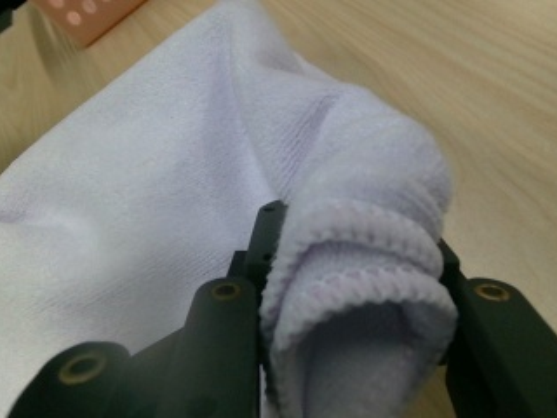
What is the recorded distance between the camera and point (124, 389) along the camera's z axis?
0.057 metres

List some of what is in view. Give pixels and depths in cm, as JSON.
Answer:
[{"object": "towel", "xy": [152, 201], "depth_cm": 15.8}]

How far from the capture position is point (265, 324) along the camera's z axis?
2.80 inches

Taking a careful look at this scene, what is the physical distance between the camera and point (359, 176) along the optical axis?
7.4 cm

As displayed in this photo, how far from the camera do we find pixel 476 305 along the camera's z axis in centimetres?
6.7

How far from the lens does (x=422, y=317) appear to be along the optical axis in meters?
0.067

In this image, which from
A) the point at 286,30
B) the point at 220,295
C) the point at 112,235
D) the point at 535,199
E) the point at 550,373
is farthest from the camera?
the point at 286,30

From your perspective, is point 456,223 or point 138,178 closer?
point 456,223

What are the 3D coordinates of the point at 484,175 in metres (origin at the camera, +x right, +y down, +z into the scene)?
(0.075, -0.012, 0.133)

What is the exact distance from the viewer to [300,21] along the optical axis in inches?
8.66

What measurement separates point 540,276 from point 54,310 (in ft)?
0.534

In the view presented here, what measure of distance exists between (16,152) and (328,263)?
295mm

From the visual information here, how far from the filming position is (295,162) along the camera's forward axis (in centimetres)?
12.3

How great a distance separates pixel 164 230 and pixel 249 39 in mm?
85

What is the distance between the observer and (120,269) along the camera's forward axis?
0.145 meters

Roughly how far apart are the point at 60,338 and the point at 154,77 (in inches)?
4.28

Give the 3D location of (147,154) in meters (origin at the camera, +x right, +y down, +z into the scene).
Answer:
(-0.055, -0.023, 0.164)

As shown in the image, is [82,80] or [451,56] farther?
[82,80]
